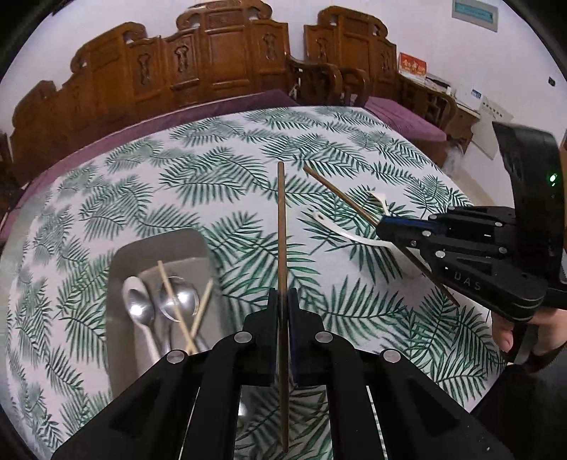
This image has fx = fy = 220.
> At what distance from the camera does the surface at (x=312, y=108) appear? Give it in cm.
The depth is 59.2 cm.
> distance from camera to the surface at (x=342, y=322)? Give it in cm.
21.6 cm, roughly.
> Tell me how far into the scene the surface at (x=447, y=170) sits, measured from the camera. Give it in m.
Depth: 1.303 m.
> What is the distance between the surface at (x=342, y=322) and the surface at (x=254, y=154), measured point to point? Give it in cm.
I'd say 33.9 cm.
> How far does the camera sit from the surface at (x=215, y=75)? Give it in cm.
Roughly 88.6 cm.
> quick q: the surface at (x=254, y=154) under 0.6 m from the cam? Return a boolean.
true
